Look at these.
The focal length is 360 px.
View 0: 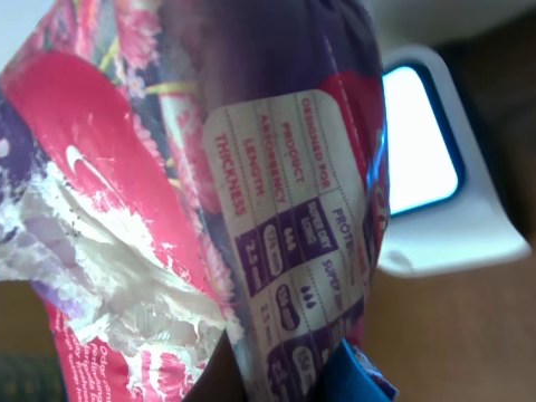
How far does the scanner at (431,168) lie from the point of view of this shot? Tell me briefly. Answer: I'd estimate 7.4 inches.
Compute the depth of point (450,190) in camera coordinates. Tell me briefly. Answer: 7.2 inches from the camera.
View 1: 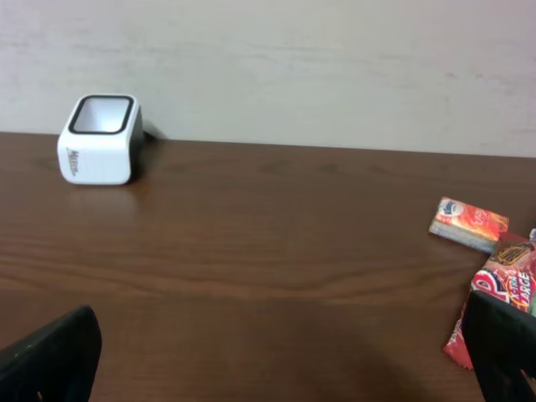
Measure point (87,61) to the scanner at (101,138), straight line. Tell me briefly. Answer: About 6.8 inches, straight-line.
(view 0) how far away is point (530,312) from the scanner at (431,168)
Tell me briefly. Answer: My estimate is 4.0 inches.
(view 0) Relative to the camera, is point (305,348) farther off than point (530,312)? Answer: No
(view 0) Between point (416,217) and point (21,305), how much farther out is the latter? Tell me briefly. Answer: It's 22.1 inches farther away.
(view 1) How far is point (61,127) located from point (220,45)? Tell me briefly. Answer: It comes to 11.5 inches.
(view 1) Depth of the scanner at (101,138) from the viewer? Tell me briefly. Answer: 17.0 inches, roughly.
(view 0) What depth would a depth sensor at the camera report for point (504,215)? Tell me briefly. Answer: It's 7.0 inches away.
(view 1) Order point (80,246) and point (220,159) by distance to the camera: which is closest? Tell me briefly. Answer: That would be point (80,246).
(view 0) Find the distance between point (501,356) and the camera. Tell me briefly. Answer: Around 8.1 inches.
